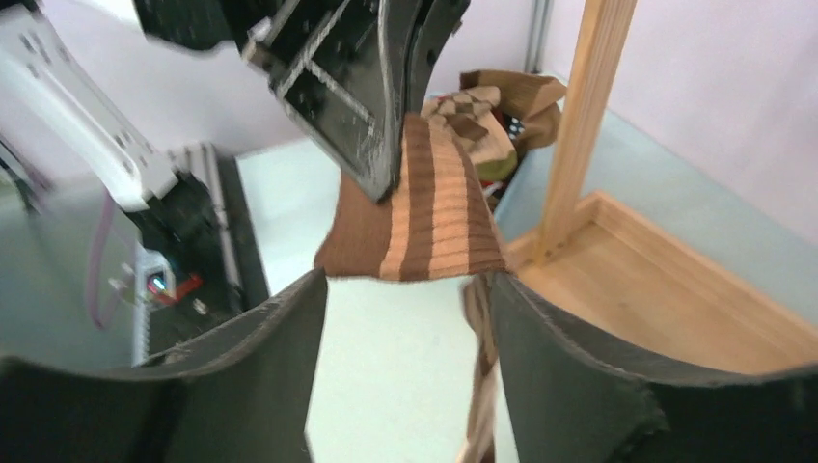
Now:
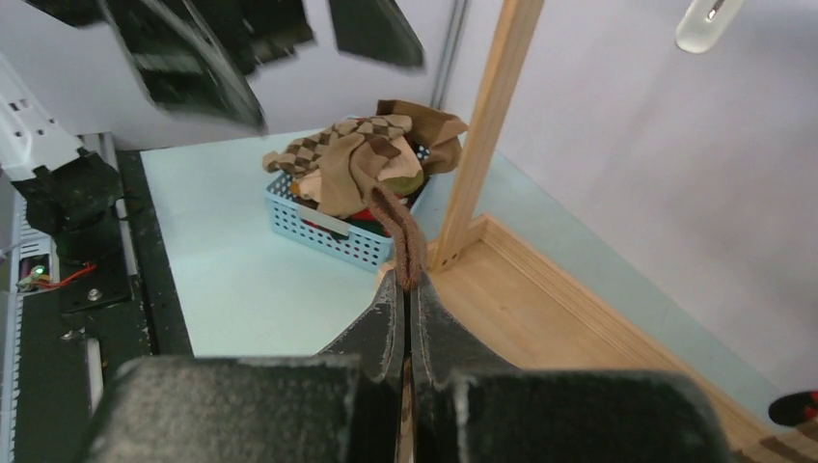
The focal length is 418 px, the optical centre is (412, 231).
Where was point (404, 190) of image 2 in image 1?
[495, 175]
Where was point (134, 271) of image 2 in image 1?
[234, 280]
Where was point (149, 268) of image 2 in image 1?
[248, 276]
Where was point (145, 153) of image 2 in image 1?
[240, 160]
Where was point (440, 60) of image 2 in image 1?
[532, 11]
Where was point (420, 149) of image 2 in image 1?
[513, 122]
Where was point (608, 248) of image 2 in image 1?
[766, 219]
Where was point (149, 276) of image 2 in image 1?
[249, 284]
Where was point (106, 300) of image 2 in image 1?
[211, 311]
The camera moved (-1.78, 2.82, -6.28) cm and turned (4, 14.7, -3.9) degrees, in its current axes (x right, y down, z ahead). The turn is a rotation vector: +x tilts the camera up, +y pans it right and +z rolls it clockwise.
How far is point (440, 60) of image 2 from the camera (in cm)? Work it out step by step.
In image 1: (532, 11)
Lens distortion: small
Without the rotation = (532, 11) rotated by (-4, -14.7, 3.9) degrees = (432, 60)
Parallax in x = 432 - 440 = -8 px, too small to triangulate
Depth by eye ≈ 103.5 cm
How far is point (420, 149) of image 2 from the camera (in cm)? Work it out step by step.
In image 1: (513, 122)
Lens distortion: small
Without the rotation = (513, 122) rotated by (-4, -14.7, 3.9) degrees = (409, 159)
Parallax in x = 409 - 420 = -11 px
Pixels from centre = 409 - 412 = -3 px
Depth = (focal length × move right - pixels from centre × move ahead) / parallax = (418 × (-1.78) - (-3) × (-6.28)) / (-11) = (-744.04 - 18.84) / (-11) = -762.88 / (-11) = 69.4 cm
